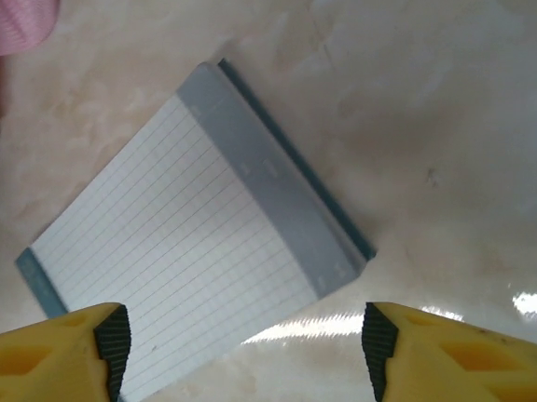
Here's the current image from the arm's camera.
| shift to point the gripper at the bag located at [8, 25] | 11.6 cm left / 6.5 cm up |
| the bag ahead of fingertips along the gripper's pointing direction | 12.7 cm |
